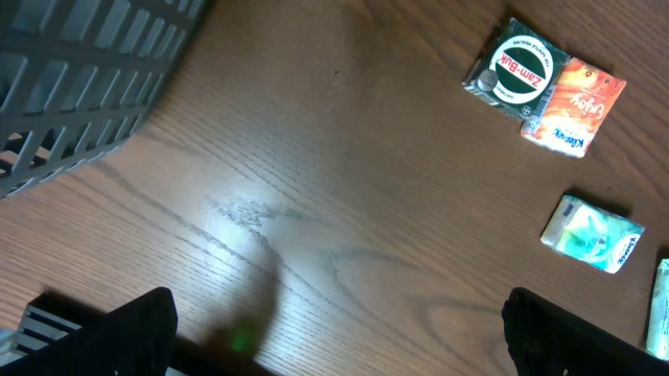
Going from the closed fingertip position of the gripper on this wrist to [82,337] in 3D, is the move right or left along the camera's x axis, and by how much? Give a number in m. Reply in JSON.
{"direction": "left", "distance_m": 0.051}

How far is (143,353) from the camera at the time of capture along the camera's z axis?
8.6 cm

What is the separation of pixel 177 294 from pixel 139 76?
22.4cm

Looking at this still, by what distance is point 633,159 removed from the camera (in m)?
0.334

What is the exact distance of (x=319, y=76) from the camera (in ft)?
1.006

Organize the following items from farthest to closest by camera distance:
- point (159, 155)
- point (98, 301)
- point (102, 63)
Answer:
point (98, 301) > point (159, 155) > point (102, 63)

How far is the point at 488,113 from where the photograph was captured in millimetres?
319

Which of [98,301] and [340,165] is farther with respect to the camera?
[98,301]

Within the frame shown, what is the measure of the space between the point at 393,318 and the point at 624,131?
0.972ft

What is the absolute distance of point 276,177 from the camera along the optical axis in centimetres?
32.6

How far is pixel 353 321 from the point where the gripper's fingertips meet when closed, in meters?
0.291

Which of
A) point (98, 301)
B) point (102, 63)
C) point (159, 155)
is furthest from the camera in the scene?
point (98, 301)

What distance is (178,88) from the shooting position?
0.305 metres

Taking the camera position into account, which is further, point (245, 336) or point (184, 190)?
point (245, 336)

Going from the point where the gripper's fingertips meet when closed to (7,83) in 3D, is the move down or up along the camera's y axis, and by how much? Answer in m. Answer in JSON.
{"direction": "up", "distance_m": 0.074}

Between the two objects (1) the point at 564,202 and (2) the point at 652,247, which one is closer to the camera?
(1) the point at 564,202

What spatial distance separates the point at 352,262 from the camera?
0.349 m

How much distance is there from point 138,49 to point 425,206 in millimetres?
268

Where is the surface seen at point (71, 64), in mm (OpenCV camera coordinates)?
(-123, -58, 156)

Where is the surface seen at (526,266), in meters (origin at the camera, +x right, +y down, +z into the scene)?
(0.200, 0.082, 0.356)

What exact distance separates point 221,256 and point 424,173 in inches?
8.64

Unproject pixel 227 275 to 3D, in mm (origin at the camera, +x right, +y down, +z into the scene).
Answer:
(-113, 89, 348)

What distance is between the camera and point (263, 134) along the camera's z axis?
0.317 metres

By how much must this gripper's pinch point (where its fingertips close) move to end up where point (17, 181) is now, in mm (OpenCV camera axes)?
(-161, -38, 75)

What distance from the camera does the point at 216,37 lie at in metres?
0.296

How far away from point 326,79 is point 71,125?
194mm

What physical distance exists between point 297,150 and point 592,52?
0.943 ft
